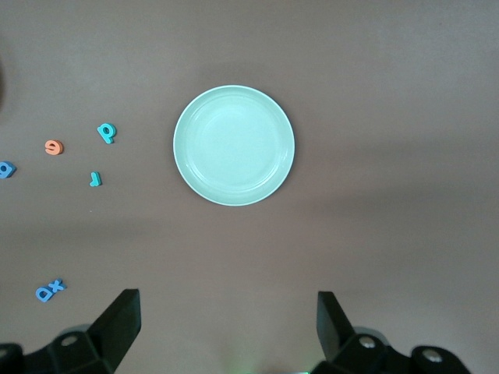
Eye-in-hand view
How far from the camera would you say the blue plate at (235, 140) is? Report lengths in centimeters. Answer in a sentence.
The z-distance from the camera to the blue plate at (235, 140) is 51.0 centimeters.
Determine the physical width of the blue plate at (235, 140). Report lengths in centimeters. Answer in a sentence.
The width of the blue plate at (235, 140) is 19.9 centimeters.
